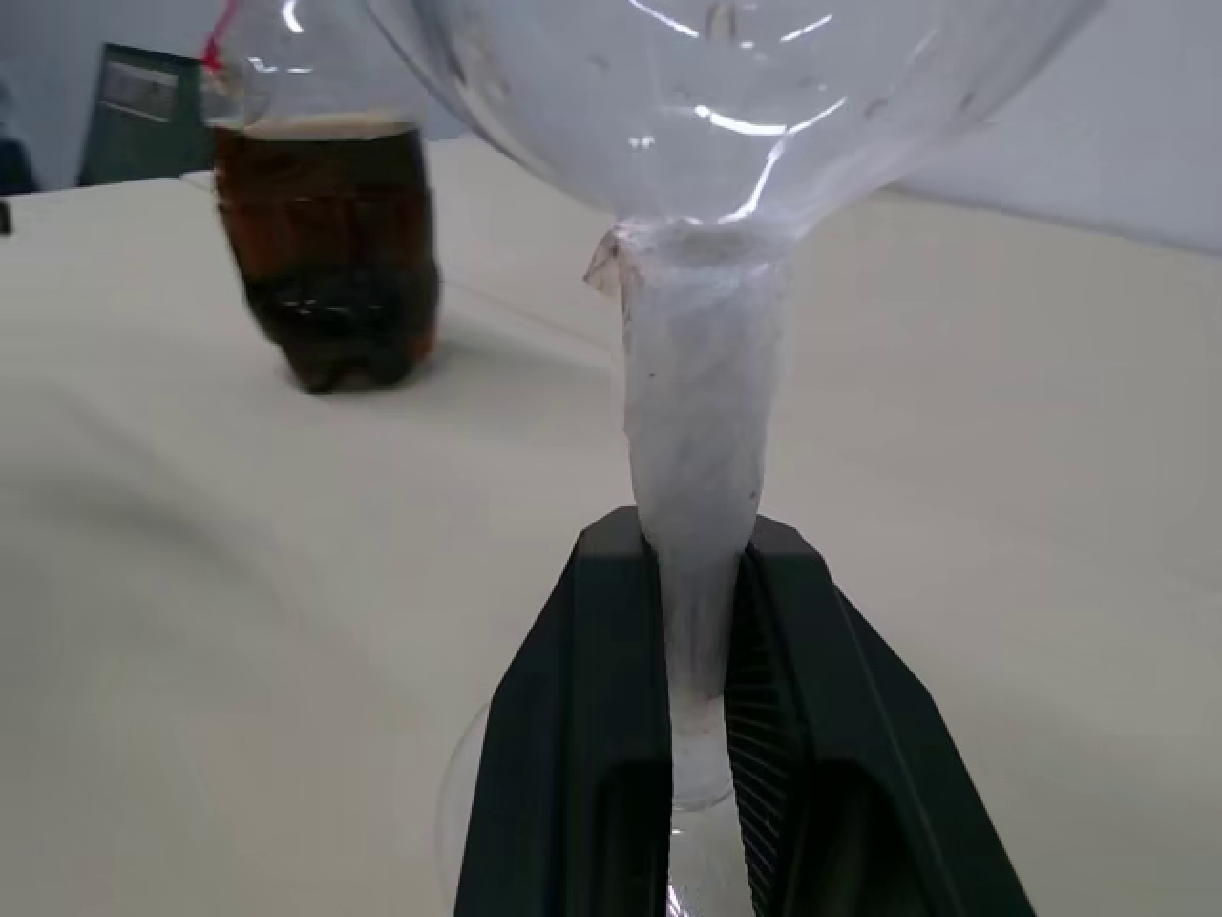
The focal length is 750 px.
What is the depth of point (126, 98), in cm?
78.8
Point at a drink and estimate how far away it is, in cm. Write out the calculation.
Pixel: (325, 199)
Edges: (316, 121), (342, 382)
Span in the image = sqrt((342 - 316)^2 + (382 - 121)^2) = 262 px
Actual span ≈ 8.8 cm
Depth = focal length * actual span / span in the image = 750 * 8.8 / 262 = 25.2 cm
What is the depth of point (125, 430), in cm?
24.5
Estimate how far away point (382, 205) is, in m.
0.24
